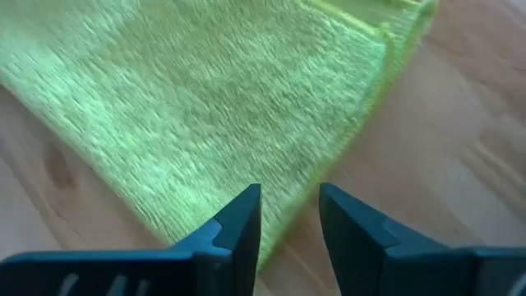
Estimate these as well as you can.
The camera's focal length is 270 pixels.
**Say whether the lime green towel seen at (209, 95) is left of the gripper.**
Yes

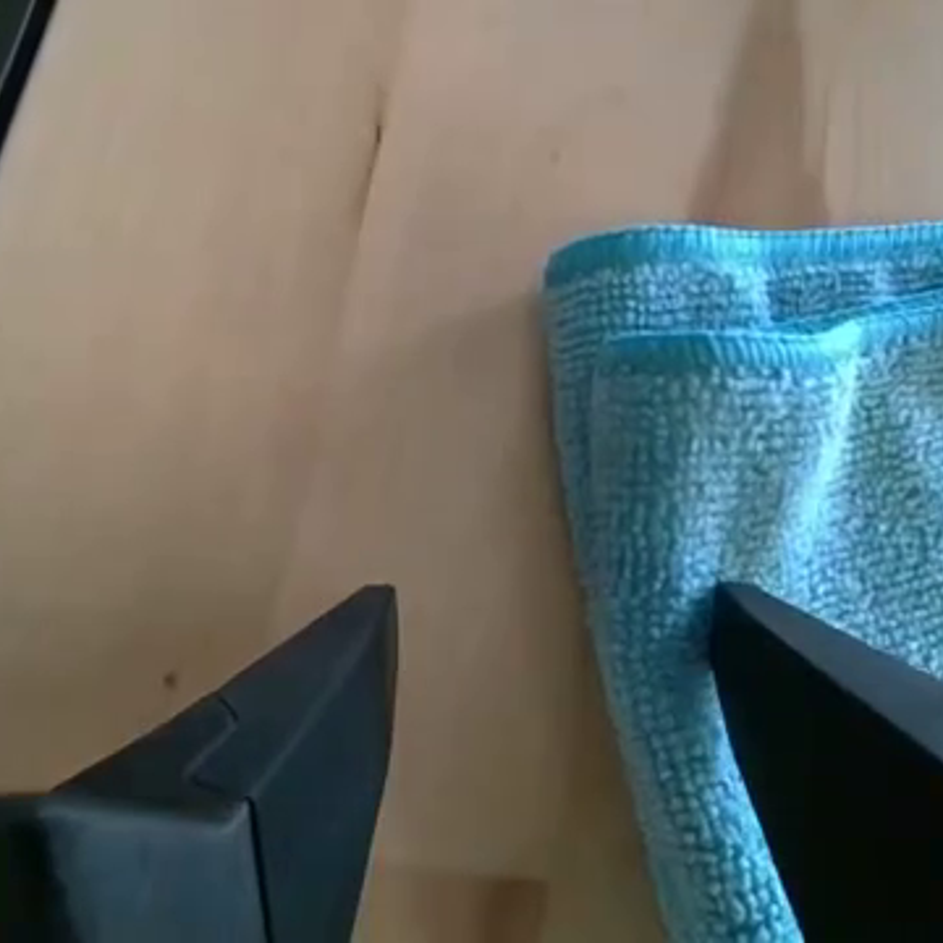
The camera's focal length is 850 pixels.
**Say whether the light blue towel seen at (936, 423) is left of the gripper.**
No

